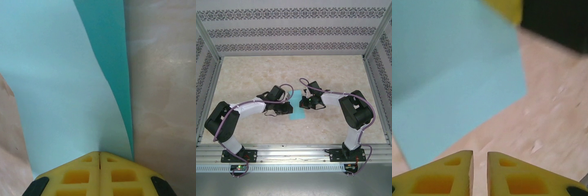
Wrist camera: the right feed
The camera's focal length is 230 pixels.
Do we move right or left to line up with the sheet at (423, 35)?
Hmm, left.
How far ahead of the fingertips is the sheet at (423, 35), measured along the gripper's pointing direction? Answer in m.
0.051 m forward.
